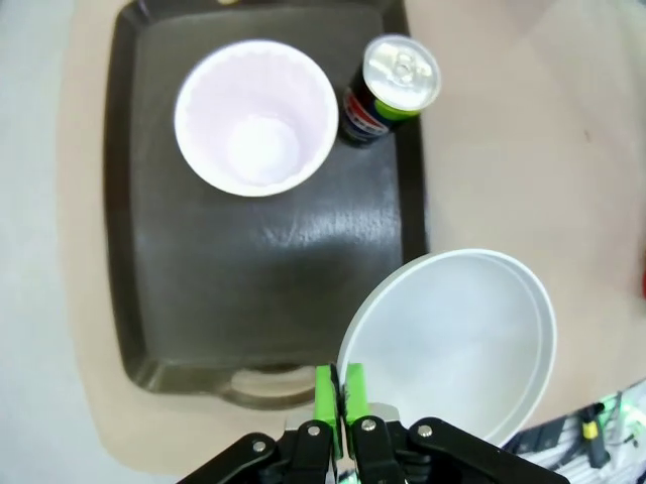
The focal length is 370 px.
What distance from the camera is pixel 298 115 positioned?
27.8 cm

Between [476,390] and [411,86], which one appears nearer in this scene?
[476,390]

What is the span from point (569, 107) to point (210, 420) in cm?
53.4

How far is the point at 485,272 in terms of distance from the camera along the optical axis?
162mm

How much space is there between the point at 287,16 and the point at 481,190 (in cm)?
25.8

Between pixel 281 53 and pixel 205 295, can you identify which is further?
pixel 205 295

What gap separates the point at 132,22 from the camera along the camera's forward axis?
283 mm

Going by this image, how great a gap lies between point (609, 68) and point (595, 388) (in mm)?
445

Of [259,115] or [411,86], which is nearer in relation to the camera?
[411,86]

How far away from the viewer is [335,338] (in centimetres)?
33.2

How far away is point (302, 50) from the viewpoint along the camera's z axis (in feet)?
1.018

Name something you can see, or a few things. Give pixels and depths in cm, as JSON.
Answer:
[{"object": "white bowl", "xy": [459, 342], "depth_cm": 17.2}]

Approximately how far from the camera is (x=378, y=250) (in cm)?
33.0

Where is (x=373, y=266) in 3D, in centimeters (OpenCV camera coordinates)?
(4.7, 1.7, 33.1)

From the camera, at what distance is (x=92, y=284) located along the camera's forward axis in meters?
0.307

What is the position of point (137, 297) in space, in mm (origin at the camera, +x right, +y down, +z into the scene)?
(-172, 47, 309)

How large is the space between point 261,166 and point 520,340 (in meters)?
0.242

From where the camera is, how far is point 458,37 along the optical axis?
328mm
